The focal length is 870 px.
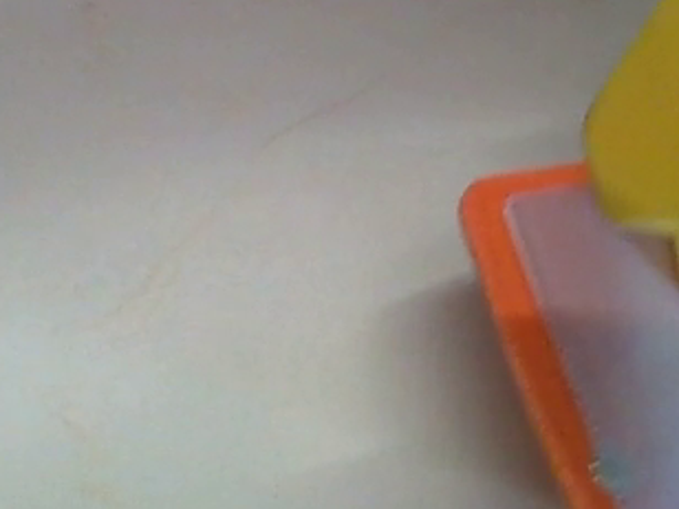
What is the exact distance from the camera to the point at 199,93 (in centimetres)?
17.1

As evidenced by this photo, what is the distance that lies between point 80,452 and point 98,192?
0.046m

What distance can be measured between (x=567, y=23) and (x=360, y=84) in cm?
5.1

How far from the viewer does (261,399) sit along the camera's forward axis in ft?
0.529

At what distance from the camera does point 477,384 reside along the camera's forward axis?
16.8 centimetres

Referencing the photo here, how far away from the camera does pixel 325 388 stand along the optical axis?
0.163 meters

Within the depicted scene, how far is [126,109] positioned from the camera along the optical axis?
16.8 cm

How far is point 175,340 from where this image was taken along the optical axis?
16.1 centimetres

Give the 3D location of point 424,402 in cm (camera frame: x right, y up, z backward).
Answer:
(1.6, -2.8, -16.6)

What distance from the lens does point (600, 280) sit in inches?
6.26

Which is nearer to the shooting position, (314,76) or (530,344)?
(530,344)

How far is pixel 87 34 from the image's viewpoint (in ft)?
0.556

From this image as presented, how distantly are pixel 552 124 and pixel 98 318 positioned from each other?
100 millimetres

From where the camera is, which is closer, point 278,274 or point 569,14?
point 278,274

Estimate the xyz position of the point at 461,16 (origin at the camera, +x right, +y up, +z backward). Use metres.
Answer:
(0.027, 0.052, -0.184)

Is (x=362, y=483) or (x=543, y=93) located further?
(x=543, y=93)

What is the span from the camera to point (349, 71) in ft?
0.581

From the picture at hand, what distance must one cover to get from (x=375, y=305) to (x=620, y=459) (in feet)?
0.172

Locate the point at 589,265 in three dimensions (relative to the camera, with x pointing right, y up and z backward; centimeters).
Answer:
(4.6, -0.2, -15.9)

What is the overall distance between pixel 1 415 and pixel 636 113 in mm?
117

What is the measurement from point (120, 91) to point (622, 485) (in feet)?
0.387
